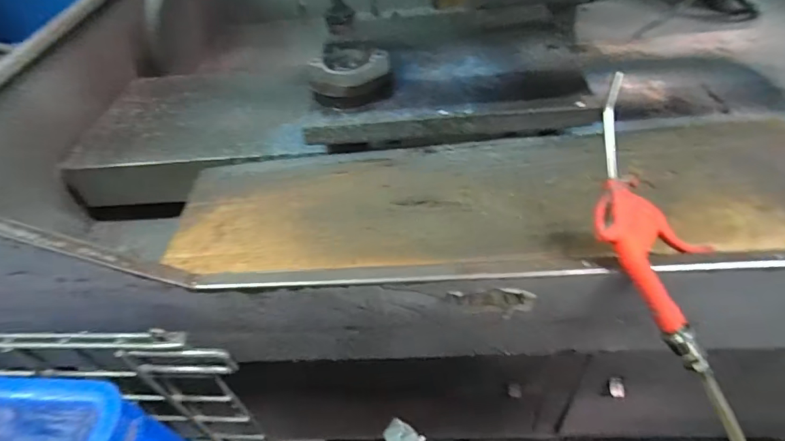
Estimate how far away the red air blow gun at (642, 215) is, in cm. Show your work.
Opposite edges: (615, 72), (704, 372)
Actual size ~ 26.1 cm
Apparent size = sqrt((704 - 615)**2 + (372 - 72)**2) = 313 px
Focal length ~ 450 px
Depth = focal length * actual size / apparent size = 450 * 26.1 / 313 = 37.5 cm
